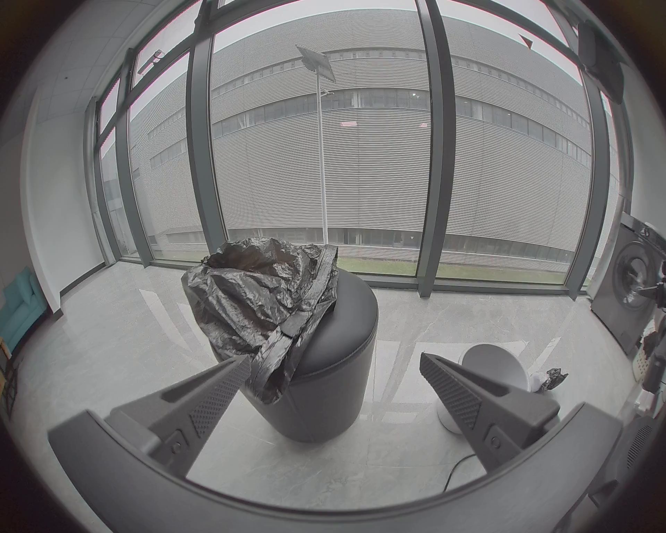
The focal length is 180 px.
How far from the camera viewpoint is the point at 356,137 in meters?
0.788

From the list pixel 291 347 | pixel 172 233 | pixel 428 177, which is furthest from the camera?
pixel 172 233

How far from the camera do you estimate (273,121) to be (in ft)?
2.690

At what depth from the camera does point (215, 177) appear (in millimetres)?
1035

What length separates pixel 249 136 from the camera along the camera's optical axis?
0.877 m

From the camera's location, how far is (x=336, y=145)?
0.827 meters

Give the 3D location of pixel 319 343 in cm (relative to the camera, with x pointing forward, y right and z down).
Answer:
(25.3, -2.0, 11.4)

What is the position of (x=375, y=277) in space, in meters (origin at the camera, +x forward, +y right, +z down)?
(1.102, 0.263, 0.067)

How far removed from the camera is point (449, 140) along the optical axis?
615 mm

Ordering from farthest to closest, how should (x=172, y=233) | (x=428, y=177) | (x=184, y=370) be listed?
(x=172, y=233) → (x=428, y=177) → (x=184, y=370)

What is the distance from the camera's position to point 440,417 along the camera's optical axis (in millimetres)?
409

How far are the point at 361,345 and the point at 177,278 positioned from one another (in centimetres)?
163.7

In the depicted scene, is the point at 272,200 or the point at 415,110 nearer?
the point at 415,110

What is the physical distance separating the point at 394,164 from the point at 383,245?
44.9 cm

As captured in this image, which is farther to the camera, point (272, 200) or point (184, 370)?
point (272, 200)

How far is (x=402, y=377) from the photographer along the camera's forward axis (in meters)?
0.576

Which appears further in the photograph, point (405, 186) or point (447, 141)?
point (405, 186)

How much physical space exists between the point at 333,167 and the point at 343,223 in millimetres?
318

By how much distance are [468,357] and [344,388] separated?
0.432m

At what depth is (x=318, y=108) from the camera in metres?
0.752

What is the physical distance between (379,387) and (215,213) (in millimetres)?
1384

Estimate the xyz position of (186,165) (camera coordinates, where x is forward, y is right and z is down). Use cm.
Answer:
(100.4, -109.9, -75.4)

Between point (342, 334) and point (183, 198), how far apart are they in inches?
64.61
